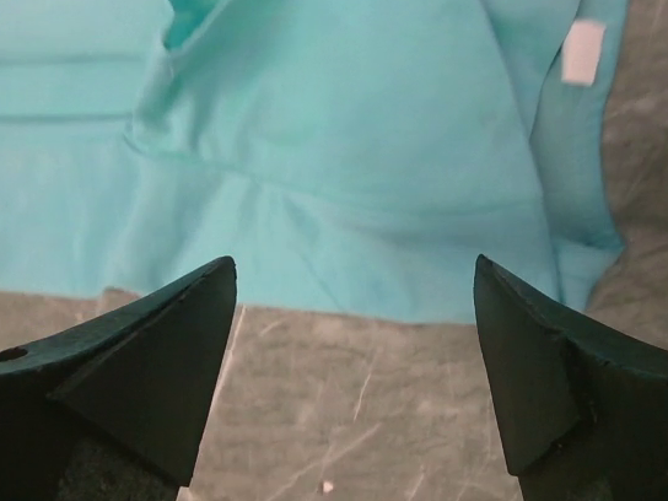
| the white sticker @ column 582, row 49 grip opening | 1.6 cm. |
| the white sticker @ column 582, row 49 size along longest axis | 2.7 cm. |
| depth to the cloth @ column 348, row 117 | 23.0 cm. |
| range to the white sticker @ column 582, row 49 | 21.2 cm. |
